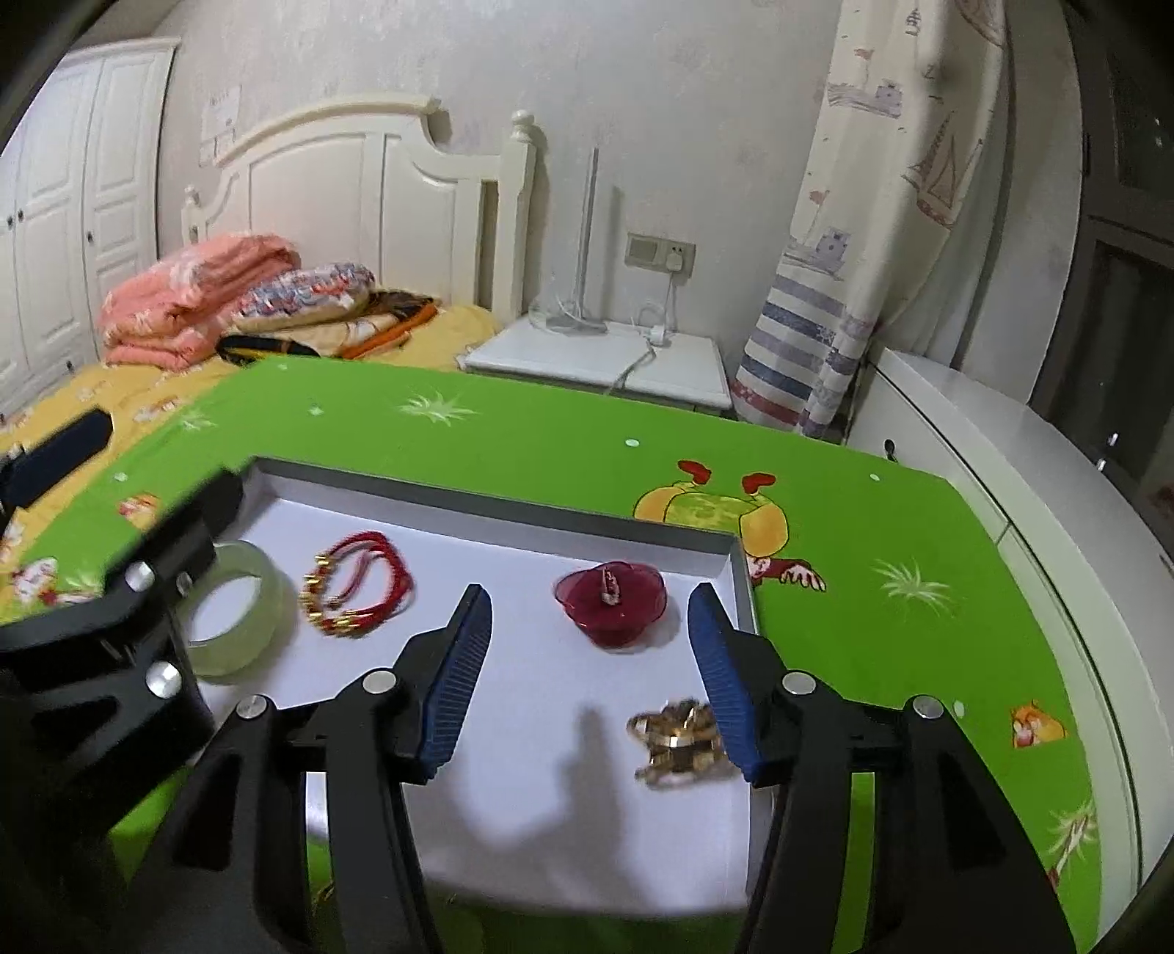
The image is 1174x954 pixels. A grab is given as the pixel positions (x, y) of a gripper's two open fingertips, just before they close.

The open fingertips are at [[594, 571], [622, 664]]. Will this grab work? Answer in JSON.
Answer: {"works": true}

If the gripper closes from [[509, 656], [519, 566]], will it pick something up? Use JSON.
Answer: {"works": false, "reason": "misses"}

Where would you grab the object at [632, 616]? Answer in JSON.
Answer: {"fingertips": [[534, 602], [678, 617]]}

